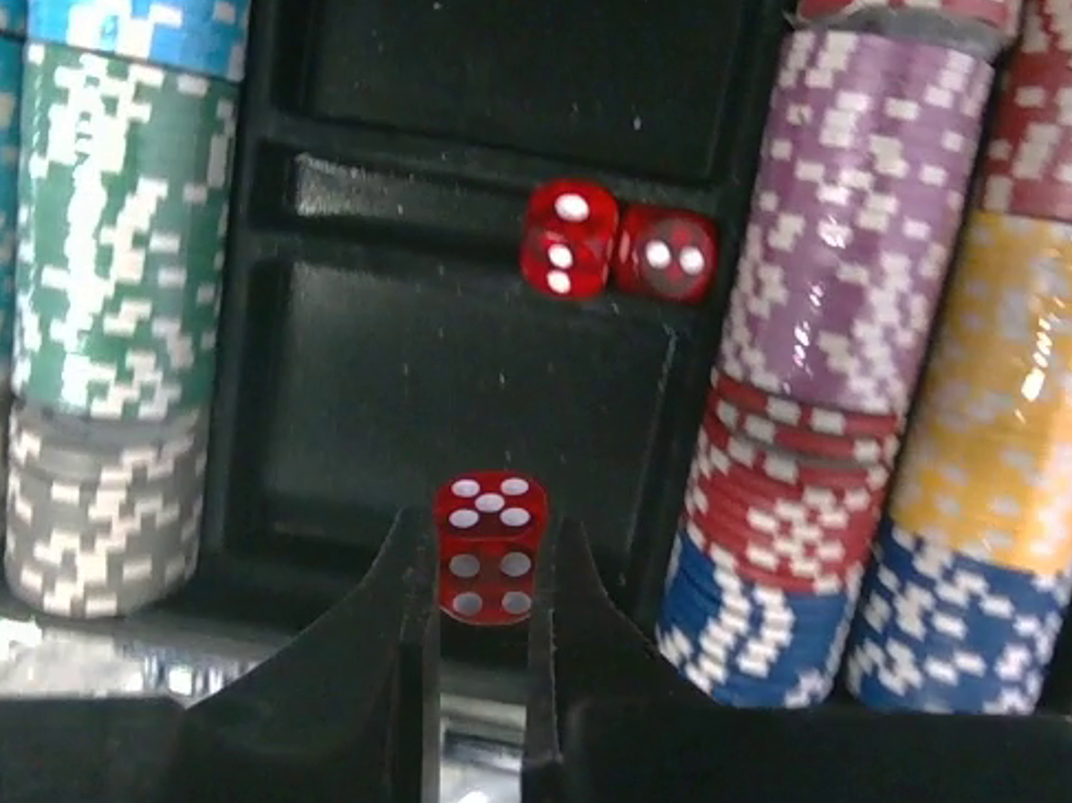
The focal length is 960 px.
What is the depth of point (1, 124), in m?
0.188
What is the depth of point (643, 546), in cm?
22.0
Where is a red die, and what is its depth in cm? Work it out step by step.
Position in the image: (575, 216)
Opposite edges: (557, 294), (580, 180)
Apparent span = √((580 - 557)² + (294 - 180)²) = 116 px
Real span ≈ 2.4 cm
Distance = focal length · real span / apparent span = 960 · 2.4 / 116 = 19.9 cm
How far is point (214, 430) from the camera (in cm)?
21.0
